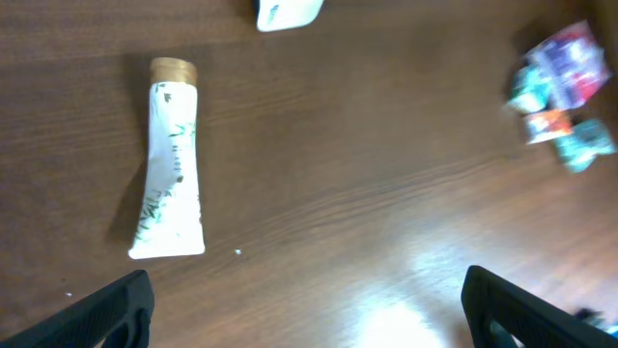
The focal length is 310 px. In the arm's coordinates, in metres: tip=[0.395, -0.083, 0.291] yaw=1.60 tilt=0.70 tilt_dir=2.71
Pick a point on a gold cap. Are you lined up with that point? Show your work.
Gold cap: pixel (170, 69)
Going straight down, the gripper lands at: (220, 238)
Error right in the picture: about -0.066 m
Error up in the picture: about 0.177 m
Picture right, in the arm's axes = (cos(yaw), sin(yaw)) = (cos(1.60), sin(1.60)) = (-0.029, 1.000)
Picture up, in the arm's axes = (-sin(yaw), cos(yaw)) = (-1.000, -0.029)
Move = error right * picture right + error up * picture up = -0.066 * (-0.029, 1.000) + 0.177 * (-1.000, -0.029) = (-0.175, -0.071) m
Target = tip + move = (0.395, -0.083) + (-0.175, -0.071) = (0.220, -0.154) m
Distance to move = sqrt((-0.175)^2 + (-0.071)^2) = 0.189 m
Lined up (within 0.02 m)? 0.189 >= 0.02, so no
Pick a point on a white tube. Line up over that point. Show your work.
White tube: pixel (168, 237)
Going straight down, the gripper lands at: (220, 238)
Error right in the picture: about -0.055 m
Error up in the picture: about 0.003 m
Picture right, in the arm's axes = (cos(yaw), sin(yaw)) = (cos(1.60), sin(1.60)) = (-0.029, 1.000)
Picture up, in the arm's axes = (-sin(yaw), cos(yaw)) = (-1.000, -0.029)
Move = error right * picture right + error up * picture up = -0.055 * (-0.029, 1.000) + 0.003 * (-1.000, -0.029) = (-0.001, -0.055) m
Target = tip + move = (0.395, -0.083) + (-0.001, -0.055) = (0.394, -0.138) m
Distance to move = sqrt((-0.001)^2 + (-0.055)^2) = 0.055 m
Lined up already (within 0.02 m)? 0.055 >= 0.02, so no
